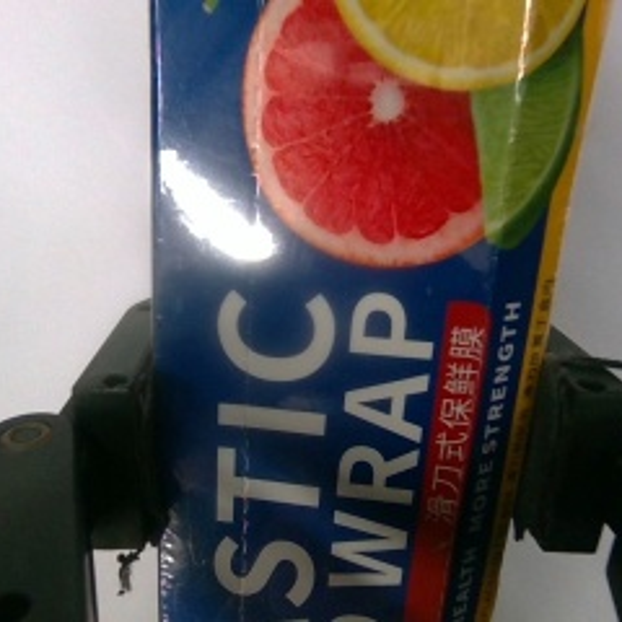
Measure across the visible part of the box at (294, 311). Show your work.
Actual size: about 5.1 cm
Endpoints: (156, 311), (548, 311)
Size in the image = 548 - 156 = 392 px
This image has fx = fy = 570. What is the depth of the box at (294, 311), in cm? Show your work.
Distance = focal length * actual size / size in the image = 570 * 5.1 / 392 = 7.4 cm
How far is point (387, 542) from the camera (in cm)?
8.0
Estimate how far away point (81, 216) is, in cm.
17.1
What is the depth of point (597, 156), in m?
0.149
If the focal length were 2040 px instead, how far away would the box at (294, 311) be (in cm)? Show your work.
Distance = focal length * actual size / size in the image = 2040 * 5.1 / 392 = 26.5 cm
